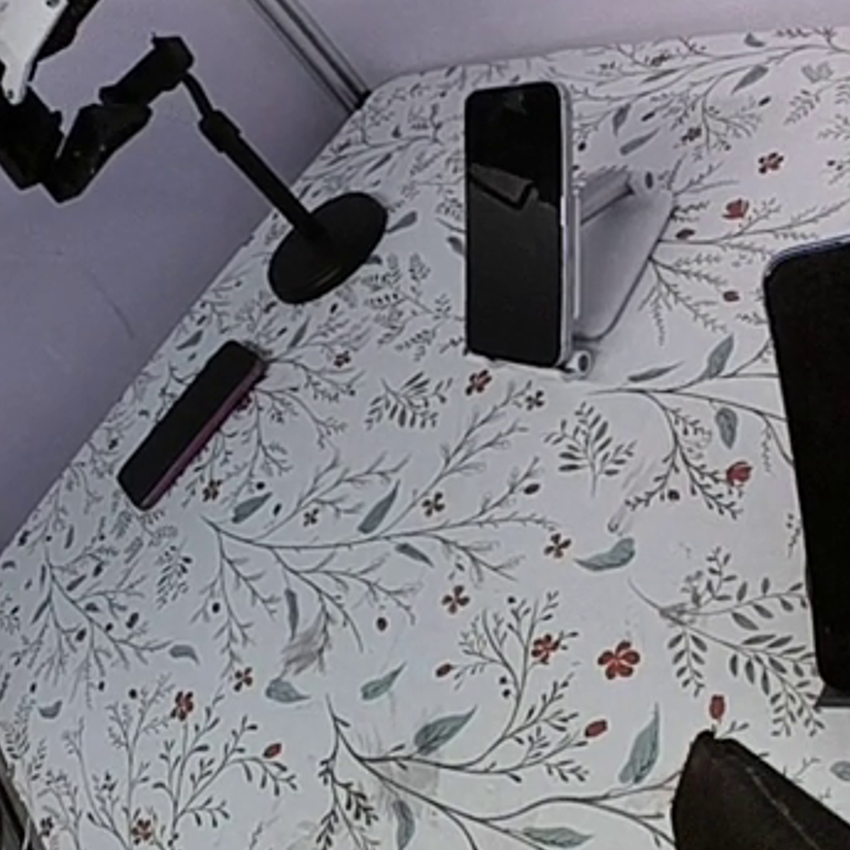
In the eye-in-hand camera, the up/down gap between the gripper's aim and the black phone at pixel (515, 127) is twenty-eight millimetres up.
Judging by eye, the black phone at pixel (515, 127) is four hundred ten millimetres from the camera.
Relative to the end effector, the black phone at pixel (515, 127) falls on the right.
